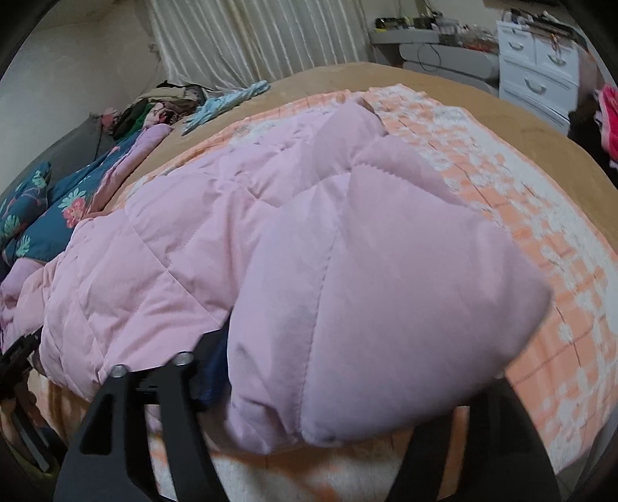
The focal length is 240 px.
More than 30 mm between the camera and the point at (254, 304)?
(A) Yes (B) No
(A)
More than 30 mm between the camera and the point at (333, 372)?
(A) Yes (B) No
(A)
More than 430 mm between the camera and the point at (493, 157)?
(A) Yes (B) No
(B)
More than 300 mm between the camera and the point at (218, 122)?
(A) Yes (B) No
(A)
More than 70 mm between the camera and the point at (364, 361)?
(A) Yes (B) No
(B)
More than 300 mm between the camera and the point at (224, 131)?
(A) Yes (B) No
(A)
